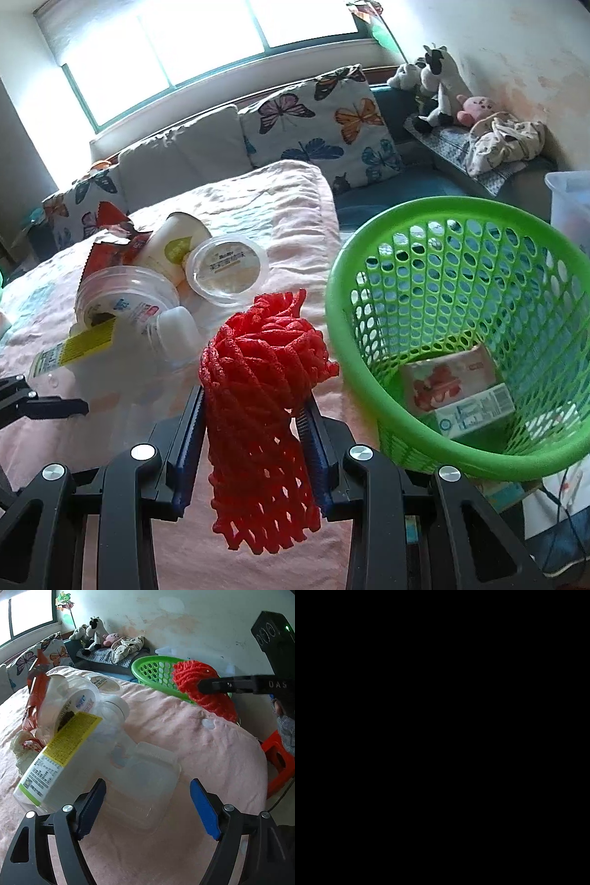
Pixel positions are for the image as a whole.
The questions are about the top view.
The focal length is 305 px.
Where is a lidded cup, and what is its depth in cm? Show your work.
Position in the image: (226, 269)
Endpoints: (186, 279), (268, 261)
Span in pixels = sqrt((268 - 186)^2 + (279 - 261)^2) = 84 px
Physical span ≈ 7.1 cm
Depth = focal length * physical span / span in pixels = 305 * 7.1 / 84 = 25.8 cm
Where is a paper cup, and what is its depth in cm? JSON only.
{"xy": [175, 242], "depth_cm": 29.4}
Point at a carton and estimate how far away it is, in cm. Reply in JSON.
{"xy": [456, 389], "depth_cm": 30.7}
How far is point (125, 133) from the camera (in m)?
1.694
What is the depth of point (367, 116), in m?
0.914
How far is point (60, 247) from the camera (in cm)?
133.8
